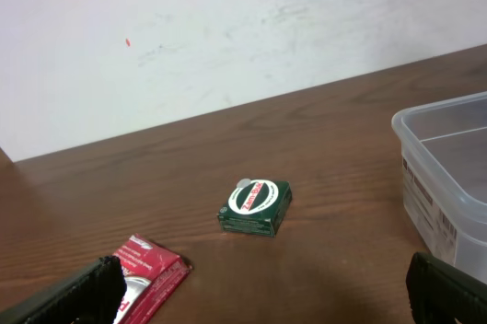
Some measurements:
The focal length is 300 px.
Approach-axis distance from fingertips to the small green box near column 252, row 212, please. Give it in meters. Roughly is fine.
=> 0.19 meters
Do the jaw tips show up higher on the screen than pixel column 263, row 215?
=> nope
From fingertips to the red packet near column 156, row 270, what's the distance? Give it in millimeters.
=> 205 millimeters
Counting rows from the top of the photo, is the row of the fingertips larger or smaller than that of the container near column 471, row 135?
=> larger
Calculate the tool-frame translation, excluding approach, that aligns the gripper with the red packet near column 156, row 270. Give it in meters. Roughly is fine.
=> left 0.09 meters, then down 0.13 meters
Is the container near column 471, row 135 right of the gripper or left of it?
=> right
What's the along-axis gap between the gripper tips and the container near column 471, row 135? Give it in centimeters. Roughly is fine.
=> 18 centimeters
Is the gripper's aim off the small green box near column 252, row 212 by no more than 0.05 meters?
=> nope
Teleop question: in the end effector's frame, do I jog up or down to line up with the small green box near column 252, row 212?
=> down
